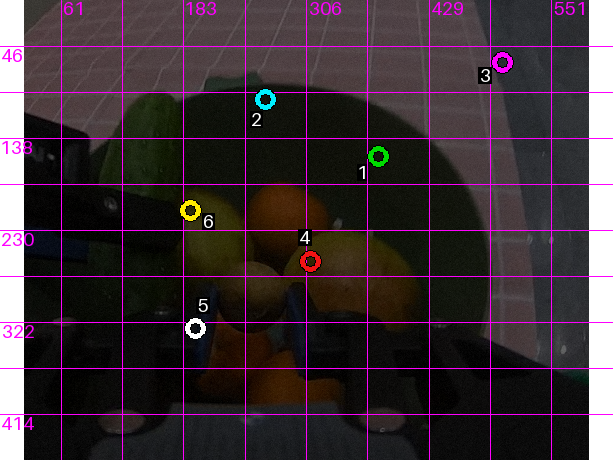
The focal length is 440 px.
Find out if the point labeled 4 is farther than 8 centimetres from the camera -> yes
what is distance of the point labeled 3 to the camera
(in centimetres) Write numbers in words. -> one hundred two centimetres
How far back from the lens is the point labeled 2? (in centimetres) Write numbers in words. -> twenty-two centimetres
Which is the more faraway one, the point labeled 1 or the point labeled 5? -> the point labeled 1
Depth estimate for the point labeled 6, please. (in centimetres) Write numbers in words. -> twenty-one centimetres
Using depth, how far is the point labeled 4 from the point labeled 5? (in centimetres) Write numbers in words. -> nine centimetres
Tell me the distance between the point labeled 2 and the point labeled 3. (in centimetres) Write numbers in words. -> one hundred three centimetres
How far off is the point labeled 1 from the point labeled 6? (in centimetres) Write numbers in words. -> ten centimetres
